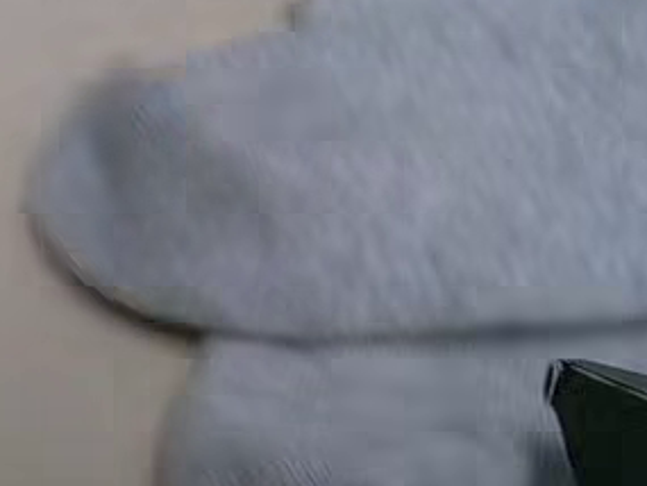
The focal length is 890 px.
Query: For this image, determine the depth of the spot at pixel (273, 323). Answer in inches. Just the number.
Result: 5.2
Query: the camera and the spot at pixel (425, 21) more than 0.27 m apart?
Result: Nope
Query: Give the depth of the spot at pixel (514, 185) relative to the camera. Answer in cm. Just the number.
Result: 15.6
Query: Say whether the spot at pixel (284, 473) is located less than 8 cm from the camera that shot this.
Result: Nope
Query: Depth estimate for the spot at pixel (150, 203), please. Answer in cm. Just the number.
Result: 14.8
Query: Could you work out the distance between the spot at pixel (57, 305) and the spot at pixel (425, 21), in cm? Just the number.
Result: 10.1
